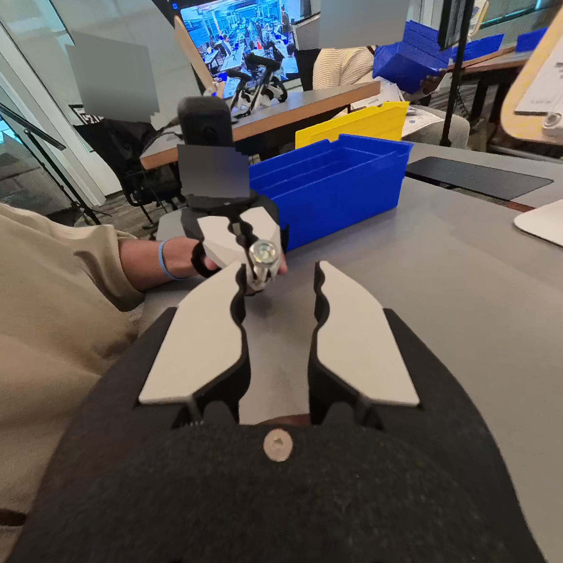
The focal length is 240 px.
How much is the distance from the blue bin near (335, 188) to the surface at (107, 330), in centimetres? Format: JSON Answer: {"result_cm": 37.3}
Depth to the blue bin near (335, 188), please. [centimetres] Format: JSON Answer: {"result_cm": 35.9}
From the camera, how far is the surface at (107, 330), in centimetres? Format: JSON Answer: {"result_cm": 30.7}
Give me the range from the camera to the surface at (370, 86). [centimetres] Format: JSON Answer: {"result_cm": 71.1}
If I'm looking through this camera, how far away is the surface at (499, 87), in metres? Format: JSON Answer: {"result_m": 2.047}
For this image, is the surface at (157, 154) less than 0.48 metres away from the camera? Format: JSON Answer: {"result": false}
